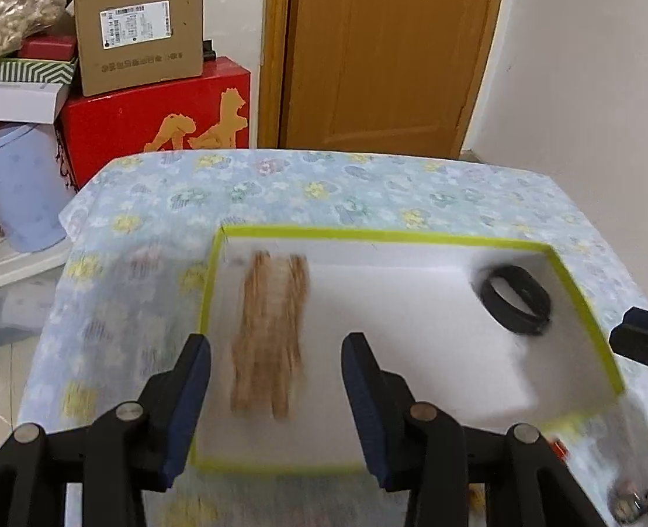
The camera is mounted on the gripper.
(1) Checking: how far is the door @ (390,23) from my camera right now?
A. 1.801 m B. 0.863 m
Solution: B. 0.863 m
(2) How far from the camera would you say the point at (474,190) is?
A. 0.875 m B. 0.582 m C. 0.388 m D. 0.258 m
Solution: C. 0.388 m
(3) What's the distance to the point at (302,175) from the camera position?
A. 0.548 m B. 0.349 m
Solution: B. 0.349 m
(4) How far does the point at (563,319) lie from the point of view of this shot?
A. 0.476 m B. 0.135 m C. 0.254 m D. 0.072 m
Solution: C. 0.254 m
(5) What's the straight distance from the point at (563,319) over to the door @ (390,23)?
A. 0.953 m B. 0.626 m
Solution: A. 0.953 m
(6) How far does the point at (142,55) lie from the point of view of this shot?
A. 0.282 m B. 0.524 m
Solution: B. 0.524 m
(7) How far does the camera sit from the point at (529,37)?
A. 1.008 m B. 2.721 m C. 0.613 m D. 1.656 m
Solution: A. 1.008 m
